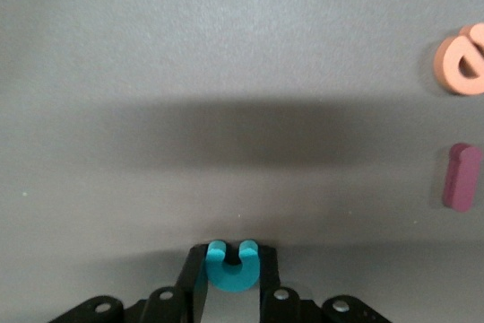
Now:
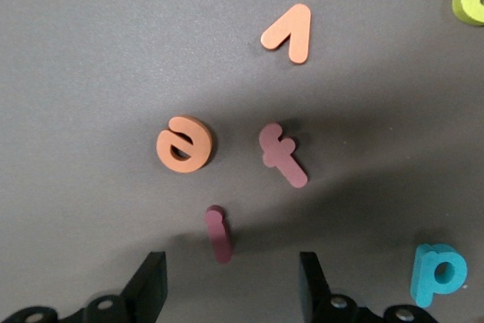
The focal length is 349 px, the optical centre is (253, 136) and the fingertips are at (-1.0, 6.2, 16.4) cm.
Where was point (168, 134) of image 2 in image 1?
[465, 42]
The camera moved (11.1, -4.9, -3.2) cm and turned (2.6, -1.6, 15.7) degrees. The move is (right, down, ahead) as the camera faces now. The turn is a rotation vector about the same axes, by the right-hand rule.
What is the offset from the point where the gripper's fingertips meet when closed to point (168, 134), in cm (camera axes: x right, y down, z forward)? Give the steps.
Match in image 1: (465, 42)
Lens distortion: small
Without the rotation = (465, 42) rotated by (-2.6, 1.6, -15.7) degrees = (444, 2)
Parallax in x = 444 - 168 = 276 px
Pixels from centre = 444 - 253 = 191 px
Depth = (focal length × move right - pixels from centre × move ahead) / parallax = (349 × 11.1 - 191 × (-3.2)) / 276 = (3873.9 - (-611.2)) / 276 = 4485.1 / 276 = 16.3 cm
Right of the camera = (x - centre x) × depth / focal length = (168 - 253) × 16.3 / 349 = -4.0 cm
Down from the camera = (y - centre y) × depth / focal length = (134 - 136) × 16.3 / 349 = -0.1 cm
From the fingertips = (right, down, depth) - fingertips = (-4.0, -0.1, 16.3) - (-1.0, 6.2, 16.4) = (-3.0, -6.3, -0.1) cm
Between the fingers? no
